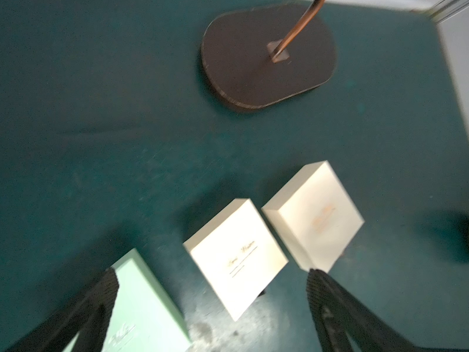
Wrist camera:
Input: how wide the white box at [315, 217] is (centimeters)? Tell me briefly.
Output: The white box at [315, 217] measures 10cm across.
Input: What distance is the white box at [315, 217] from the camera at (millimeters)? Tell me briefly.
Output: The distance between the lens and the white box at [315, 217] is 231mm.
